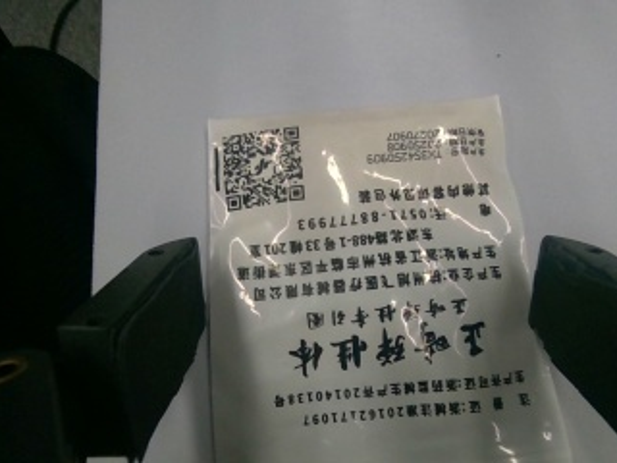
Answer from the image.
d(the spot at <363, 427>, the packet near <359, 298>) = 1.1 inches.
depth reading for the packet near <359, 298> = 3.9 inches.
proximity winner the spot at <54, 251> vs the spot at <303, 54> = The spot at <303, 54>.
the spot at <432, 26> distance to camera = 4.7 inches.
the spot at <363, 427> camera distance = 3.7 inches.
